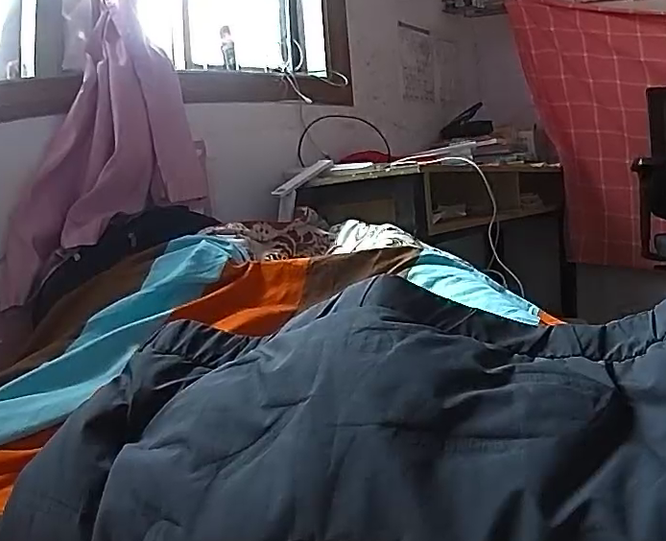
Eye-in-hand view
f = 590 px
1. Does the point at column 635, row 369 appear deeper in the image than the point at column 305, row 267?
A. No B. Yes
A. No
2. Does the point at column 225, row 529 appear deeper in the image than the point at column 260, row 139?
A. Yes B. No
B. No
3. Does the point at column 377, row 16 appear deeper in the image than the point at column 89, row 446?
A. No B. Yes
B. Yes
